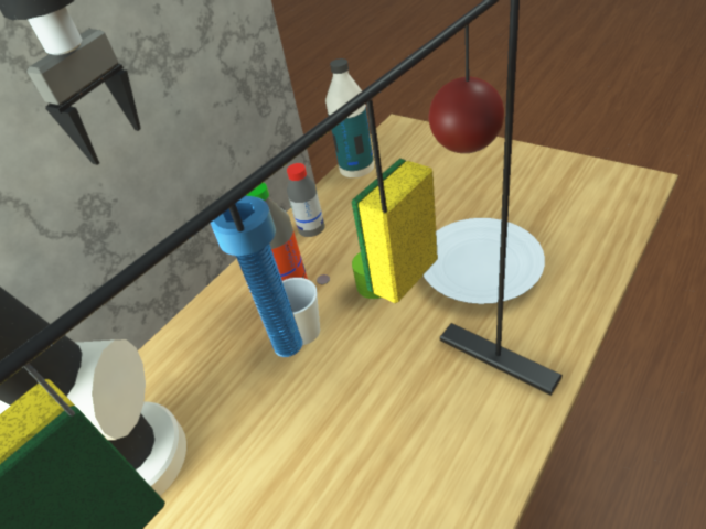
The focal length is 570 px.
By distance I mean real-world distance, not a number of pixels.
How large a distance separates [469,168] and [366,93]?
0.758 meters

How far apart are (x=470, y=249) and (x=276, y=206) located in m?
0.316

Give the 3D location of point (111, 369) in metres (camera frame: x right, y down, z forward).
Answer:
(-0.246, 0.107, 0.581)

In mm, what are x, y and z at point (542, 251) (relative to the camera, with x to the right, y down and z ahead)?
(282, -19, 839)

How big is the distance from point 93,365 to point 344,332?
35.2cm

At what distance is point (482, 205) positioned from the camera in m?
0.965

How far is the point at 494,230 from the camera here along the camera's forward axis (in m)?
0.897

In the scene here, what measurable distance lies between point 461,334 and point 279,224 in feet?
0.944

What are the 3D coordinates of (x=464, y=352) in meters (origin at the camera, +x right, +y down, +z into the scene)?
(0.149, 0.116, 0.750)

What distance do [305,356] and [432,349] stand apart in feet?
0.582

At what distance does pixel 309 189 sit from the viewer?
0.914m

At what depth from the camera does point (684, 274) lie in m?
1.588

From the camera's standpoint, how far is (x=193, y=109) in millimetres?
1152

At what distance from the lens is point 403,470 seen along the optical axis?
0.652 metres

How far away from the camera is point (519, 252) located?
86.1cm

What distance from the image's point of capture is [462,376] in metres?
0.729

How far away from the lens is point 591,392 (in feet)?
4.503

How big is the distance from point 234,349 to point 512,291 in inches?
15.98
